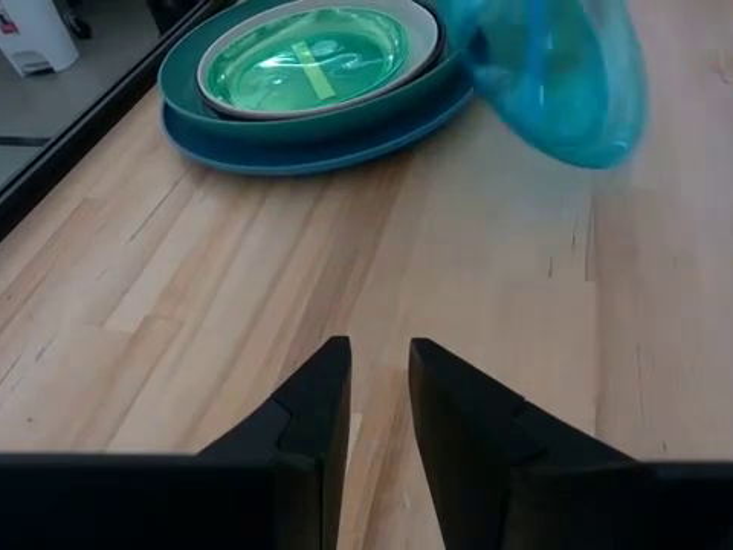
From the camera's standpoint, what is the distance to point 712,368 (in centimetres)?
21.1

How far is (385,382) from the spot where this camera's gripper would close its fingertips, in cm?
12.0

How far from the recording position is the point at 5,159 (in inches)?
91.12

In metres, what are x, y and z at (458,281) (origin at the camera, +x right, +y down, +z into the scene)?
(0.047, 0.004, 0.259)

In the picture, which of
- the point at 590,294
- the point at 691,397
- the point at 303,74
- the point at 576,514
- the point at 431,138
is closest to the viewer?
the point at 576,514

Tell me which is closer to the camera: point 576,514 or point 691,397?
point 576,514

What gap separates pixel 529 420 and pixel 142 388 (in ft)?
0.73

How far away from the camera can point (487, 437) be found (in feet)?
0.22

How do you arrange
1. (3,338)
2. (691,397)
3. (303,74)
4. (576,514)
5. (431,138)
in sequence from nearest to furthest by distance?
(576,514) < (691,397) < (3,338) < (431,138) < (303,74)

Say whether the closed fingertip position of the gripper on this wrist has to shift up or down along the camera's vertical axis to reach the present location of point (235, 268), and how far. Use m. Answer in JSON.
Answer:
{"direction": "up", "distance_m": 0.024}

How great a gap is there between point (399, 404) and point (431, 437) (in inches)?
5.20

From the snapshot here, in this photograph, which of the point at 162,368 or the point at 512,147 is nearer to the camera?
the point at 162,368

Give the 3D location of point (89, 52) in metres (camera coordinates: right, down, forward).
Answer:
(-1.770, -1.418, 3.059)

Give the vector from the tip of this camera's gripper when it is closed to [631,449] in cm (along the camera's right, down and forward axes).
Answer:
(9.7, 4.7, 8.4)

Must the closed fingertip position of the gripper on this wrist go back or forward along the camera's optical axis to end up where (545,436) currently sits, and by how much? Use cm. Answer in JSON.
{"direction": "back", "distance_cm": 4.5}

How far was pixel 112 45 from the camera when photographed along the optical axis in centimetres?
307.5

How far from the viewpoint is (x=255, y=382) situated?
235mm

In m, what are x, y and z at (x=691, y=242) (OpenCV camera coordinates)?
(0.162, -0.016, 0.255)

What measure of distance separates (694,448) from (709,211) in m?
0.14

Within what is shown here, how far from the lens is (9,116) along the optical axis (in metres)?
2.62

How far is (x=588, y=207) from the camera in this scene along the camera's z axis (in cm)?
28.0

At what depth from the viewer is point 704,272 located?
24.2cm

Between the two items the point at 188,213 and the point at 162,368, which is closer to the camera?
the point at 162,368

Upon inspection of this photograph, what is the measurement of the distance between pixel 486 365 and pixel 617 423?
56 mm

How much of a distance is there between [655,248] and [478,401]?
0.22 m

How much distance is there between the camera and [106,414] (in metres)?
0.23

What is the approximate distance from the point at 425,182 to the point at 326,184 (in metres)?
0.07
